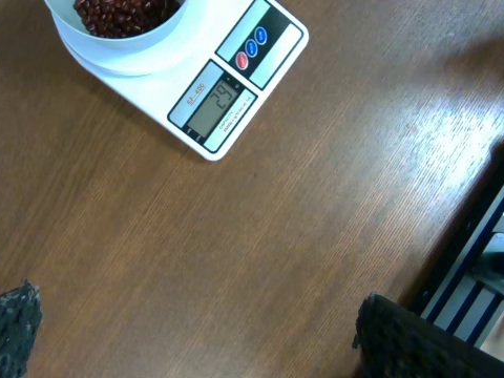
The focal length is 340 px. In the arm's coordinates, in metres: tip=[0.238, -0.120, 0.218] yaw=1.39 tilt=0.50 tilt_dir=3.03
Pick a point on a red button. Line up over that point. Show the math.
Red button: at (242, 58)
Where the gripper would land: (211, 236)
Error right in the picture ≈ 0.026 m
Error up in the picture ≈ 0.163 m
Picture right, in the arm's axes = (cos(yaw), sin(yaw)) = (cos(1.39), sin(1.39)) = (0.180, 0.984)
Picture up, in the arm's axes = (-sin(yaw), cos(yaw)) = (-0.984, 0.180)
Move = error right × picture right + error up × picture up = 0.026 × (0.180, 0.984) + 0.163 × (-0.984, 0.180) = (-0.156, 0.055) m
Target = tip + move = (0.238, -0.120) + (-0.156, 0.055) = (0.082, -0.065) m
Length of the move = √((-0.156)² + 0.055²) = 0.165 m
Lined up before moving (within 0.02 m)? 0.165 ≥ 0.02, so no
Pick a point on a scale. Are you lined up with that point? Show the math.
Scale: at (200, 80)
Where the gripper would land: (211, 236)
Error right in the picture ≈ -0.012 m
Error up in the picture ≈ 0.141 m
Picture right, in the arm's axes = (cos(yaw), sin(yaw)) = (cos(1.39), sin(1.39)) = (0.180, 0.984)
Picture up, in the arm's axes = (-sin(yaw), cos(yaw)) = (-0.984, 0.180)
Move = error right × picture right + error up × picture up = -0.012 × (0.180, 0.984) + 0.141 × (-0.984, 0.180) = (-0.141, 0.014) m
Target = tip + move = (0.238, -0.120) + (-0.141, 0.014) = (0.097, -0.106) m
Length of the move = √((-0.141)² + 0.014²) = 0.142 m
Lined up (within 0.02 m)? 0.142 ≥ 0.02, so no
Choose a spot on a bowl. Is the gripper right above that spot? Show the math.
Bowl: at (76, 35)
Where the gripper would land: (211, 236)
Error right in the picture ≈ -0.108 m
Error up in the picture ≈ 0.161 m
Picture right, in the arm's axes = (cos(yaw), sin(yaw)) = (cos(1.39), sin(1.39)) = (0.180, 0.984)
Picture up, in the arm's axes = (-sin(yaw), cos(yaw)) = (-0.984, 0.180)
Move = error right × picture right + error up × picture up = -0.108 × (0.180, 0.984) + 0.161 × (-0.984, 0.180) = (-0.178, -0.077) m
Target = tip + move = (0.238, -0.120) + (-0.178, -0.077) = (0.060, -0.197) m
Length of the move = √((-0.178)² + (-0.077)²) = 0.194 m
Lined up (within 0.02 m)? 0.194 ≥ 0.02, so no
